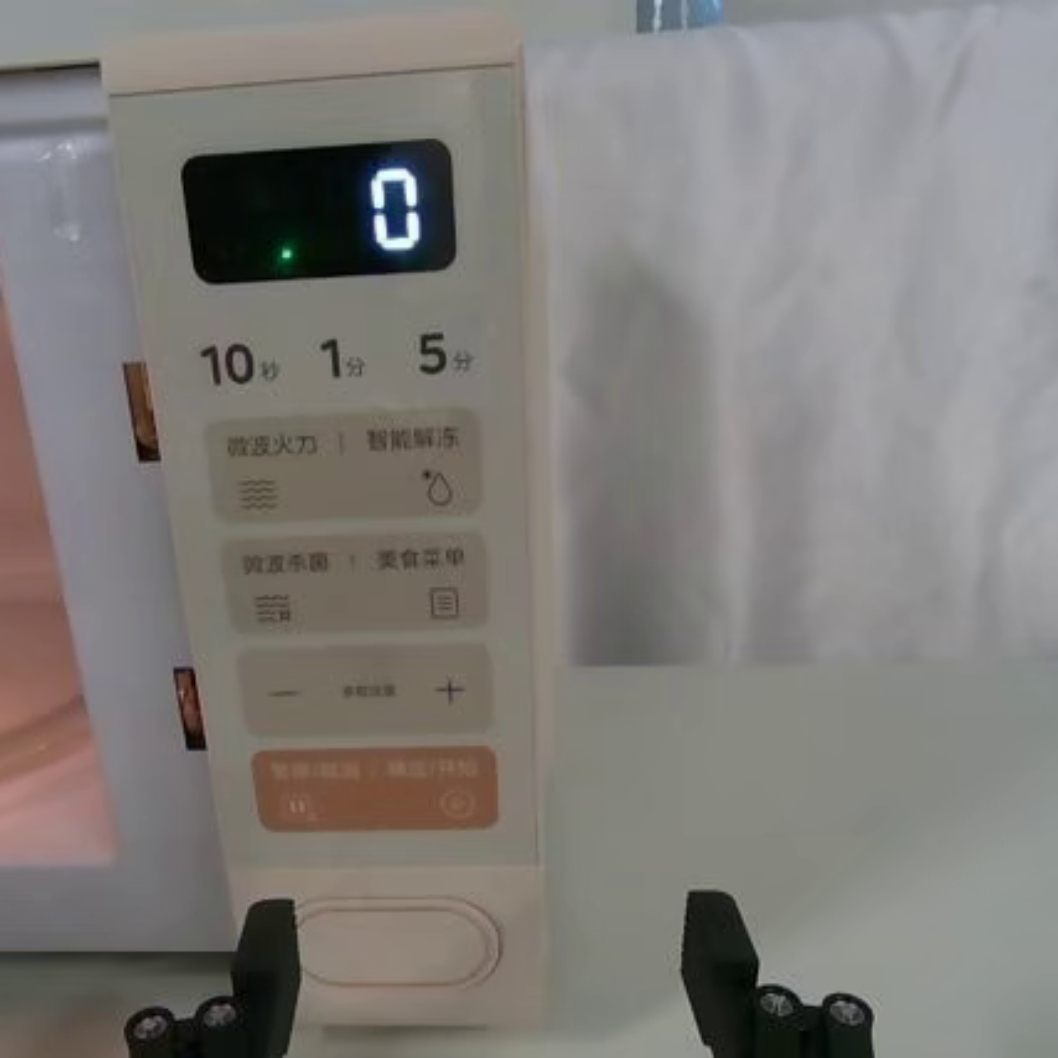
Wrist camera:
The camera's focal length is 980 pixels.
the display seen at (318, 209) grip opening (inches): 1.0
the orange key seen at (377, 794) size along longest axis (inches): 2.3
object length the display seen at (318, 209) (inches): 2.1
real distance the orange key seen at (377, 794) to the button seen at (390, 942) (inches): 1.8
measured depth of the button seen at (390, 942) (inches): 9.9
